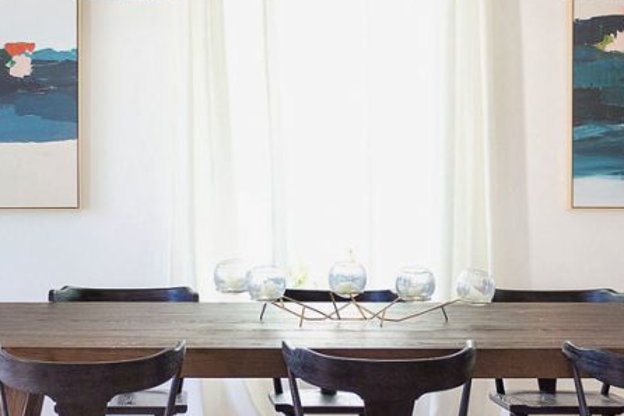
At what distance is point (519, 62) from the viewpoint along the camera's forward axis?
5317 millimetres

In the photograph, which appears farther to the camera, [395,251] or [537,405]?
[395,251]

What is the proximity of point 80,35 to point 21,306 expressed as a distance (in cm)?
147

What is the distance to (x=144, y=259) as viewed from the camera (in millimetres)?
5166

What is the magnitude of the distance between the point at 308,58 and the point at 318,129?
0.32 metres

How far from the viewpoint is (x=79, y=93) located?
507 cm

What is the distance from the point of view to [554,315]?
3988mm

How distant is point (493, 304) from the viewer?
171 inches

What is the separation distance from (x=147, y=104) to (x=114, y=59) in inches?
9.6

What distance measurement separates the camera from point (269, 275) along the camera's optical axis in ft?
13.0

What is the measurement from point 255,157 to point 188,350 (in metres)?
1.96

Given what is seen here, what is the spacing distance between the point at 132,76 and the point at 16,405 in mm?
2155

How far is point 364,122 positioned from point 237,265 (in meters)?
1.41

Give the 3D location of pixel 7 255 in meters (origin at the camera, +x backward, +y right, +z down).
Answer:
(-5.11, -1.33, 0.21)

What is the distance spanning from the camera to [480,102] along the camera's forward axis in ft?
17.1

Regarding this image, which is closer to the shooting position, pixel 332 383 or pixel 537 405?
pixel 332 383

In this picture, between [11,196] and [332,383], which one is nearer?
[332,383]

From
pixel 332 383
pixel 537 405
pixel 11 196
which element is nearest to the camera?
pixel 332 383

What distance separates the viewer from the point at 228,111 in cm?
508

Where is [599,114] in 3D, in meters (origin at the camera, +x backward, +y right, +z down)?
(-5.35, 1.24, -0.41)

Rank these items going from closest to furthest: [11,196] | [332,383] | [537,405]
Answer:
[332,383] → [537,405] → [11,196]

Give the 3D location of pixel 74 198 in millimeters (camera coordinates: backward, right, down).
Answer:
(-5093, -1030, -43)

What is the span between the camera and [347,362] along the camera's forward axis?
2941mm
